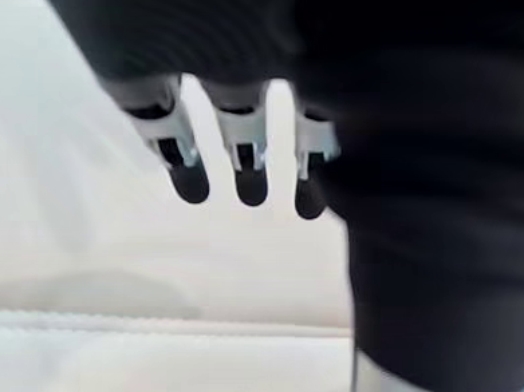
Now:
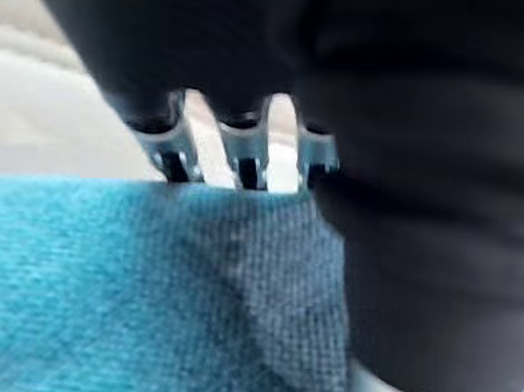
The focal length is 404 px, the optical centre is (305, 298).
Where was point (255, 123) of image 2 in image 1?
on the gripper
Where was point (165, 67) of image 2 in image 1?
on the gripper
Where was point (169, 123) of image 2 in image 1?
on the gripper
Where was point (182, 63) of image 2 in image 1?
on the gripper
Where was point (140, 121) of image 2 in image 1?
on the gripper
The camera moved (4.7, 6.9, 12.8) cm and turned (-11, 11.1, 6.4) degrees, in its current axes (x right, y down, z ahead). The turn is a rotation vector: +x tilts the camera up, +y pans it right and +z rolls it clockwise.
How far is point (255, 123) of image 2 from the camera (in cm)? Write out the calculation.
In image 1: it moves with the camera, so can't triangulate
Depth by eye ≈ 11.6 cm
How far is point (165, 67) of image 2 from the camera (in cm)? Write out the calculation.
In image 1: it moves with the camera, so can't triangulate
Depth by eye ≈ 7.3 cm
